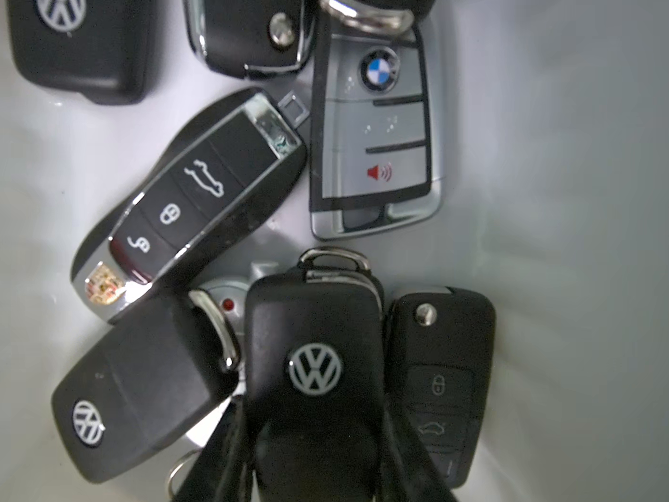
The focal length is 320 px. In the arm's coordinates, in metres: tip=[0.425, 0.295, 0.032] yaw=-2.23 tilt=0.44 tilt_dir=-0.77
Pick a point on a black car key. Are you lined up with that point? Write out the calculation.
Black car key: at (313, 381)
Spot straight below the gripper: (306, 458)
Offset right in the image ≈ 0.002 m
Offset up in the image ≈ 0.025 m
Image right, in the arm's axes = (cos(yaw), sin(yaw)) = (cos(-2.23), sin(-2.23)) = (-0.612, -0.790)
Image up, in the arm's axes = (-sin(yaw), cos(yaw)) = (0.790, -0.612)
Move = offset right × image right + offset up × image up = 0.002 × (-0.612, -0.790) + 0.025 × (0.790, -0.612) = (0.019, -0.017) m
New position = tip + move = (0.425, 0.295) + (0.019, -0.017) = (0.444, 0.278) m
Length of the move = √(0.019² + (-0.017)²) = 0.025 m
Lined up (within 0.02 m)? 0.025 ≥ 0.02, so no
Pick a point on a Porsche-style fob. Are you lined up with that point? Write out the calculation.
Porsche-style fob: at (189, 204)
Spot straight below the gripper: (306, 458)
Offset right in the image ≈ -0.033 m
Offset up in the image ≈ 0.069 m
Image right, in the arm's axes = (cos(yaw), sin(yaw)) = (cos(-2.23), sin(-2.23)) = (-0.612, -0.790)
Image up, in the arm's axes = (-sin(yaw), cos(yaw)) = (0.790, -0.612)
Move = offset right × image right + offset up × image up = -0.033 × (-0.612, -0.790) + 0.069 × (0.790, -0.612) = (0.075, -0.016) m
New position = tip + move = (0.425, 0.295) + (0.075, -0.016) = (0.500, 0.279) m
Length of the move = √(0.075² + (-0.016)²) = 0.077 m
Lined up (within 0.02 m)? 0.077 ≥ 0.02, so no
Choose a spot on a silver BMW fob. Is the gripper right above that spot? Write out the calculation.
Silver BMW fob: at (376, 134)
Spot straight below the gripper: (306, 458)
Offset right in the image ≈ 0.021 m
Offset up in the image ≈ 0.090 m
Image right, in the arm's axes = (cos(yaw), sin(yaw)) = (cos(-2.23), sin(-2.23)) = (-0.612, -0.790)
Image up, in the arm's axes = (-sin(yaw), cos(yaw)) = (0.790, -0.612)
Move = offset right × image right + offset up × image up = 0.021 × (-0.612, -0.790) + 0.090 × (0.790, -0.612) = (0.058, -0.072) m
New position = tip + move = (0.425, 0.295) + (0.058, -0.072) = (0.483, 0.223) m
Length of the move = √(0.058² + (-0.072)²) = 0.092 m
Lined up (within 0.02 m)? 0.092 ≥ 0.02, so no
